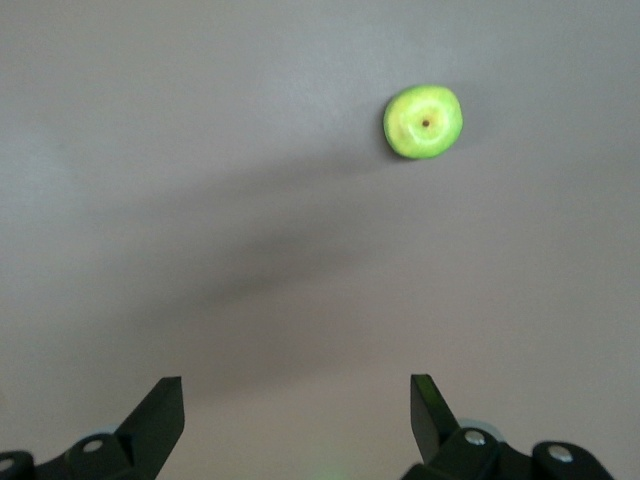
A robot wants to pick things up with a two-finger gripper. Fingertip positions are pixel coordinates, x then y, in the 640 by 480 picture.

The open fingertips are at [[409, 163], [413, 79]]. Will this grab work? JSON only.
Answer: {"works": true}

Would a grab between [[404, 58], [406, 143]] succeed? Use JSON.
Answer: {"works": false, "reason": "finger_hits_object"}

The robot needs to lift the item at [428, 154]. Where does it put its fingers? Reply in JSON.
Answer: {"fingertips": [[417, 164], [421, 78]]}

